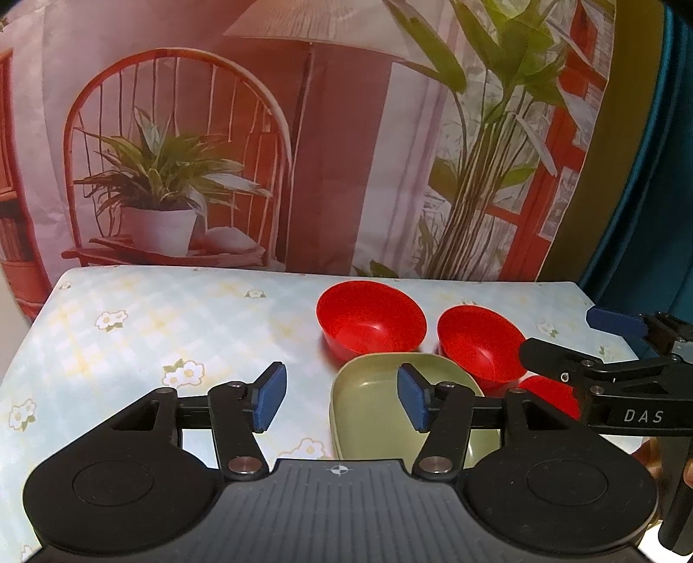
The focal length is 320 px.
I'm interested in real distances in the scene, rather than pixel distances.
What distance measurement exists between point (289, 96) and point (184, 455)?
42.8 cm

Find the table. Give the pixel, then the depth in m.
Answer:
[130, 329], 0.323 m

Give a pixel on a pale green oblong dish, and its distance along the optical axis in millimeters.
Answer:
[367,416], 276 millimeters

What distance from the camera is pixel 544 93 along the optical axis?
1.176ft

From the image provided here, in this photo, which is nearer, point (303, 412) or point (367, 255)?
point (303, 412)

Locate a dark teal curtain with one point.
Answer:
[649, 173]

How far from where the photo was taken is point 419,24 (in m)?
0.307

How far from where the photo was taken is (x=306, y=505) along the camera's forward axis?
0.049 meters

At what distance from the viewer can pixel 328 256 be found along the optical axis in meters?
0.541

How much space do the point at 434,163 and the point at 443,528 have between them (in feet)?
1.581

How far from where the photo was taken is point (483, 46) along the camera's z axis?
0.324m

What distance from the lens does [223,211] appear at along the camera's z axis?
1.533ft

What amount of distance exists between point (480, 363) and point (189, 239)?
0.464 m

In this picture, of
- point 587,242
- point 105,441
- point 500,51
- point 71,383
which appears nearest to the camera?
point 105,441

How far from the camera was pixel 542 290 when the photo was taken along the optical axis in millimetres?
526

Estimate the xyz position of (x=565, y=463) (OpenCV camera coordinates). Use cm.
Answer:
(4.9, 3.7, 4.9)

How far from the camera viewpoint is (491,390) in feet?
0.936

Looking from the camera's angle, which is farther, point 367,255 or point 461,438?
point 367,255

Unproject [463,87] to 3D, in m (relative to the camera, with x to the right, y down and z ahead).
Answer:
(0.178, -0.289, 0.367)

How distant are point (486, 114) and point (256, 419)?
49.0cm
